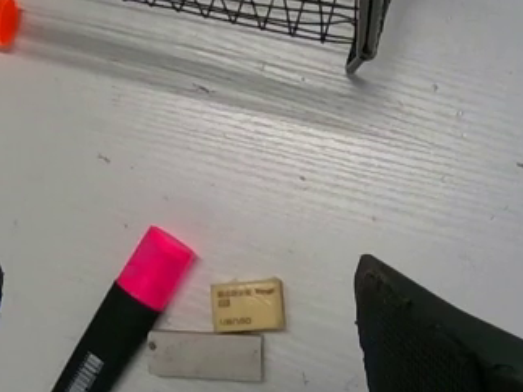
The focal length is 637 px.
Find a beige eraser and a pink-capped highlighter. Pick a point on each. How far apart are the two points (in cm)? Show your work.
Beige eraser: at (250, 303), depth ≈ 29.1 cm
Pink-capped highlighter: at (119, 324), depth ≈ 30.0 cm
Difference in the image plane ≈ 6.2 cm
Depth difference = 30.0 - 29.1 = 0.9 cm
Straight-line distance = sqrt(difference in the image plane^2 + depth difference^2) = sqrt(6.2^2 + 0.9^2) = 6.3 cm
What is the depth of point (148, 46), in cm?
32.6
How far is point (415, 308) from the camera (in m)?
0.110
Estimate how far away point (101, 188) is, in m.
0.325
